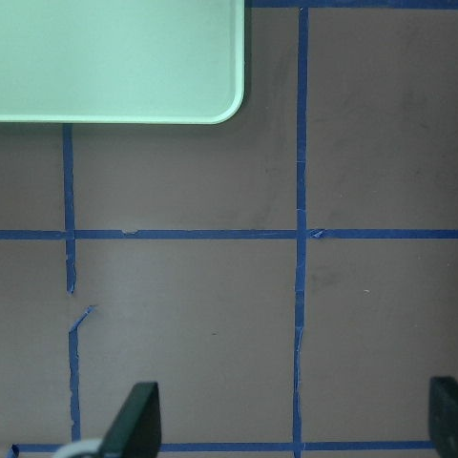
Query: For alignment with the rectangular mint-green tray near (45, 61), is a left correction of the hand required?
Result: yes
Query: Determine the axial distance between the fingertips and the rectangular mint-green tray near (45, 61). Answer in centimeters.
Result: roughly 29.8cm
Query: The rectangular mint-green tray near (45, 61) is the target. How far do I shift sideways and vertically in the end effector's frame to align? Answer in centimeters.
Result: left 22.7cm, up 19.6cm
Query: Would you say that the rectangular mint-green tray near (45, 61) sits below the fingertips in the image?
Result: no
